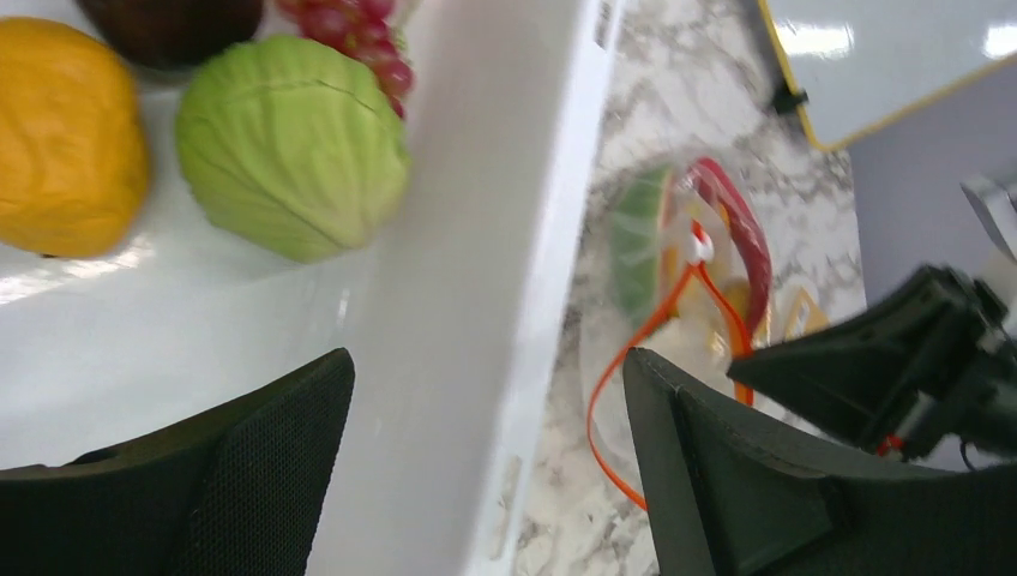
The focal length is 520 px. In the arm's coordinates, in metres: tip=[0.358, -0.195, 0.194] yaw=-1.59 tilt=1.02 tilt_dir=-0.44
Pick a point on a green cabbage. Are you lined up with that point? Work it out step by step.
Green cabbage: at (294, 159)
Going straight down, the gripper lands at: (324, 331)
Error right in the picture ≈ -0.036 m
Error up in the picture ≈ 0.071 m
Picture right, in the arm's axes = (cos(yaw), sin(yaw)) = (cos(-1.59), sin(-1.59)) = (-0.019, -1.000)
Picture up, in the arm's axes = (-sin(yaw), cos(yaw)) = (1.000, -0.019)
Move = error right × picture right + error up × picture up = -0.036 × (-0.019, -1.000) + 0.071 × (1.000, -0.019) = (0.072, 0.035) m
New position = tip + move = (0.358, -0.195) + (0.072, 0.035) = (0.430, -0.160) m
Length of the move = √(0.072² + 0.035²) = 0.080 m
Lined up (within 0.02 m)? 0.080 ≥ 0.02, so no
